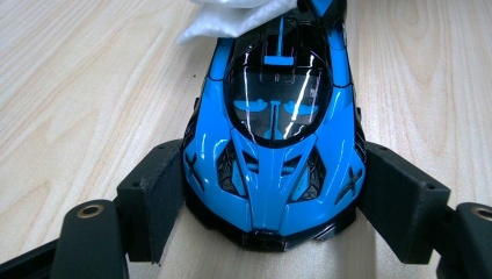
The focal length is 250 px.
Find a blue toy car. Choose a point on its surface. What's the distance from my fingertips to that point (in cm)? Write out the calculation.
Where the fingertips would meet: pixel (267, 156), depth ≈ 11.4 cm
Blue toy car: pixel (274, 142), depth ≈ 8.3 cm
Forward = object depth − fingertip depth = 8.3 − 11.4 = -3.1 cm
Right of the fingertips ≈ 0.0 cm
Down from the fingertips ≈ -0.7 cm
Distance = √(forward² + right² + down²) = √((-3.1)² + 0.0² + (-0.7)²) = 3.2 cm
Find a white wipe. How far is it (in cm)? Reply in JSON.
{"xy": [228, 18], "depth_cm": 9.7}
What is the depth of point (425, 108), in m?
0.125
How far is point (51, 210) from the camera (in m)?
0.107
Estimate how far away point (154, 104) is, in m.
0.134
